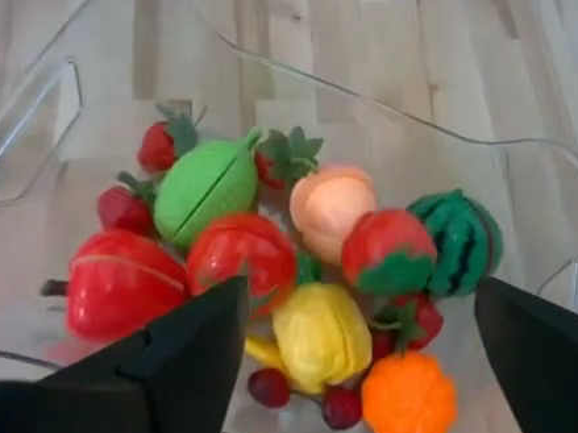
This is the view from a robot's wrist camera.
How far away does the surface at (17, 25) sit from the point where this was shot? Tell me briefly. 31.6 centimetres from the camera.
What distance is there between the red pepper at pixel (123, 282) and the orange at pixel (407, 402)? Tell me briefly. Roughly 15.3 centimetres.
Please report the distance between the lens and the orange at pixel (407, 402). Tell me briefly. Roughly 21.2 centimetres from the viewpoint.
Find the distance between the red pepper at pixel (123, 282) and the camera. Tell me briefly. Somewhere near 21.1 centimetres.
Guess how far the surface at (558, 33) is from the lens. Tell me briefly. The camera is 35.0 centimetres from the surface at (558, 33).
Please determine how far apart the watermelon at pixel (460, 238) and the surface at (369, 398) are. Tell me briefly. About 9.6 centimetres.
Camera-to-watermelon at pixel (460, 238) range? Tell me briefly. Somewhere near 22.0 centimetres.
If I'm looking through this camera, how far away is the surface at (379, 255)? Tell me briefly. The surface at (379, 255) sits about 21.4 centimetres away.
